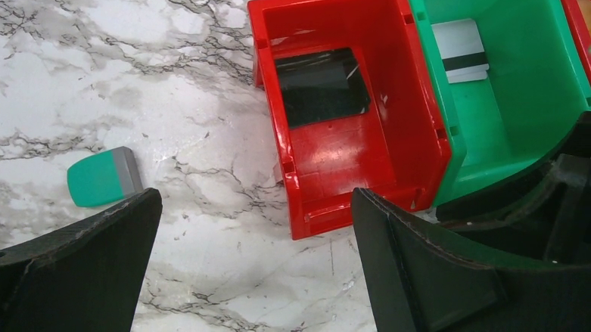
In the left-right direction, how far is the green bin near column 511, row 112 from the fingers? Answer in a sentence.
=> The left/right gap between the gripper fingers and the green bin near column 511, row 112 measures 232 millimetres to the right.
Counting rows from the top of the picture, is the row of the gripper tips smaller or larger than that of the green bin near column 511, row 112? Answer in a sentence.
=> The row number is larger for the gripper tips.
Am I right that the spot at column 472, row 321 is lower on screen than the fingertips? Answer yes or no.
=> Yes.
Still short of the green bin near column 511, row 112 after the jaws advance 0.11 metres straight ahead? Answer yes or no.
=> yes
